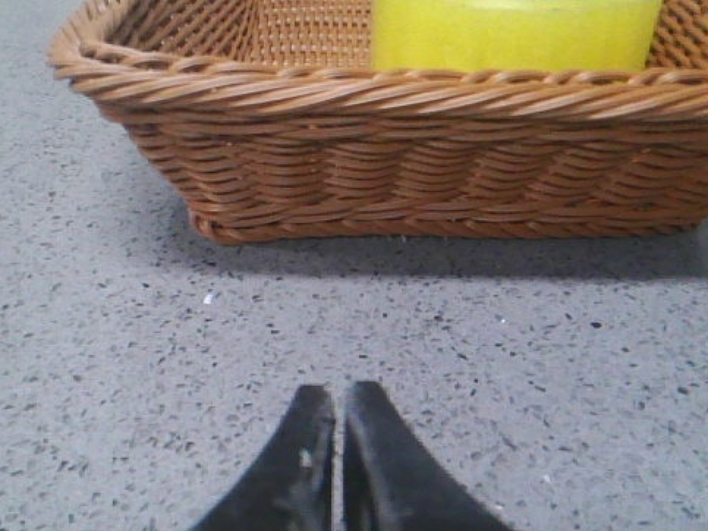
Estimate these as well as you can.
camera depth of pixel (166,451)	0.170 m.
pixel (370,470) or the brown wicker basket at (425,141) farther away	The brown wicker basket at (425,141).
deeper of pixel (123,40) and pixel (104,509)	Pixel (123,40).
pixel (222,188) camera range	0.217 m.
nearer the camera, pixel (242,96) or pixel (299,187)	Pixel (242,96).
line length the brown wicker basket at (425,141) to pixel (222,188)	0.064 m.
